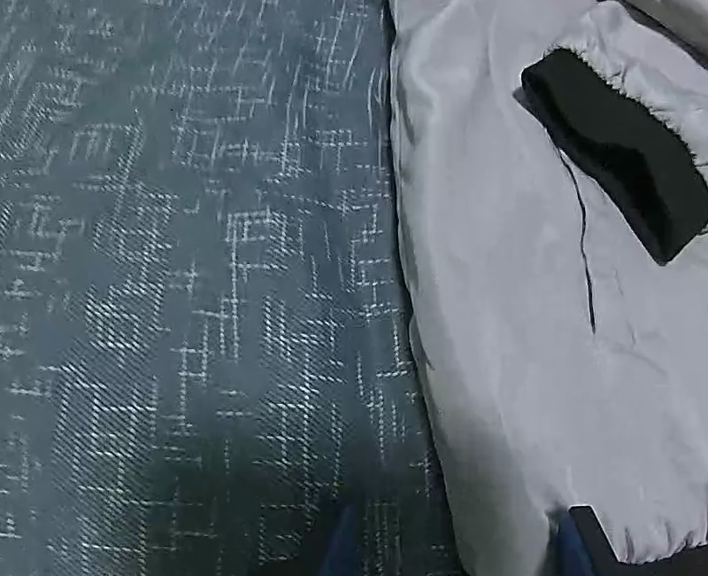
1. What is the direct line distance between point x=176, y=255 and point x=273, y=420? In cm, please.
5.7 cm
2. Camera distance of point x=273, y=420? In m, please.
0.144 m
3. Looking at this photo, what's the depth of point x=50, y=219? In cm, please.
15.5 cm
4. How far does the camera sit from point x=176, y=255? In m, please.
0.157 m
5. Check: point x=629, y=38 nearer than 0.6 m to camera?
Yes
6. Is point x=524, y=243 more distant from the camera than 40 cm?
No
